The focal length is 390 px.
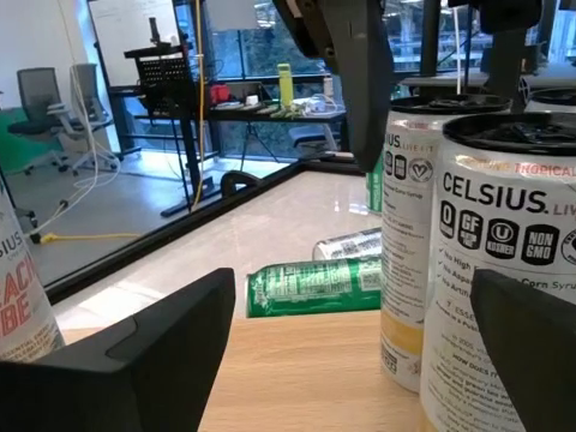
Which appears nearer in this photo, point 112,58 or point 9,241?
point 9,241

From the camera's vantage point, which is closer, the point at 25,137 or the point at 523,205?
the point at 523,205

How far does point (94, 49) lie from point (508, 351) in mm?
4611

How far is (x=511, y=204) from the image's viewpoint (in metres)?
0.096

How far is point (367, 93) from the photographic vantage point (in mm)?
120

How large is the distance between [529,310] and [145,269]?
1.497 feet

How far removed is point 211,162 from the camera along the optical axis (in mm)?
3852

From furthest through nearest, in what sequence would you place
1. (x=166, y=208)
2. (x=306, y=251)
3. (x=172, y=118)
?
(x=166, y=208) → (x=172, y=118) → (x=306, y=251)

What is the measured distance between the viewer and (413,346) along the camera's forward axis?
0.653 feet

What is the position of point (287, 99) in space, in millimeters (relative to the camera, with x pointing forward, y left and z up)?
(2346, 1, 703)

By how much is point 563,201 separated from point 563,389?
45mm

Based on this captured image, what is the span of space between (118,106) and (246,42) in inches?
57.41

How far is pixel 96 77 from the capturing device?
3816 millimetres

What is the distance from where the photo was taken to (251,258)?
1.565ft

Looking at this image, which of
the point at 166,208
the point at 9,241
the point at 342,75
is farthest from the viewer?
the point at 166,208

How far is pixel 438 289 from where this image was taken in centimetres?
12.4

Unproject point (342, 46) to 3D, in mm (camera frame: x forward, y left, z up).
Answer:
(129, -18, 57)

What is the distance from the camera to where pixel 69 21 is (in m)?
3.800

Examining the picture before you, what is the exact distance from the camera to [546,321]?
0.073m

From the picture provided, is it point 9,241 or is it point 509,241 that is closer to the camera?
point 509,241

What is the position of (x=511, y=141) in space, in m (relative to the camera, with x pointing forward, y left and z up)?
(0.106, -0.063, 0.021)

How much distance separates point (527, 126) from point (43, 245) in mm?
3044

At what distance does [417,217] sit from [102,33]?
426.4 centimetres
